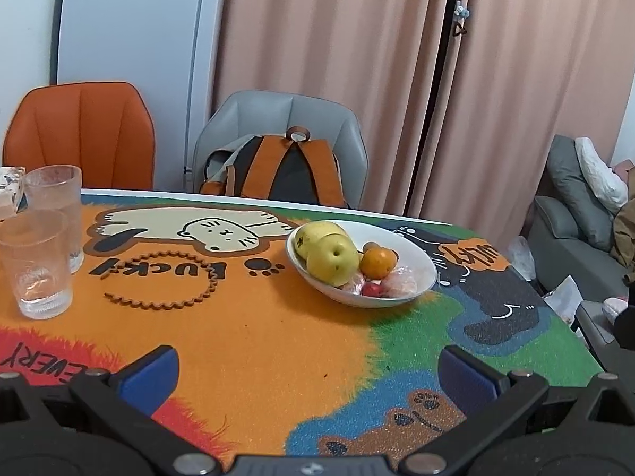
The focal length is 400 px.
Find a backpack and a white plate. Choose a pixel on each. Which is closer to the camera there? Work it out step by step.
Backpack: pixel (294, 167), depth ≈ 99.0 cm
White plate: pixel (362, 232), depth ≈ 61.1 cm
Depths: 61.1 < 99.0
Closer: white plate
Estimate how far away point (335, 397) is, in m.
0.356
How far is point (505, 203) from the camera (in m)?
2.073
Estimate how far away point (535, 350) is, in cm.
45.8
